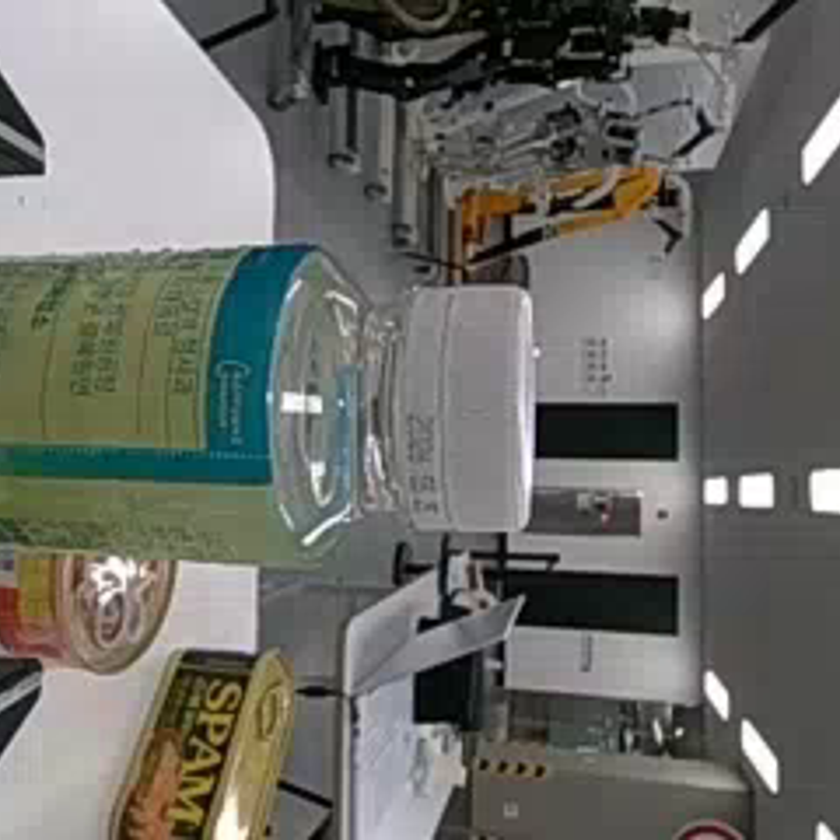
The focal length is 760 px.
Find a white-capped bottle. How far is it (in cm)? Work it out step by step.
Location: (54, 407)
Endpoints: (147, 257), (147, 558)
Size in pixels = 558 − 257 = 301 px
Physical size ≈ 4.9 cm
Distance from the camera = focal length × physical size / size in pixels = 760 × 4.9 / 301 = 12.4 cm
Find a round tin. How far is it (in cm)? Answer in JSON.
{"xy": [78, 614], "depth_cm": 24.7}
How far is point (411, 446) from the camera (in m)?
0.12
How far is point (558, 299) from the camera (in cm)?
917.0
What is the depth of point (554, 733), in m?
9.18
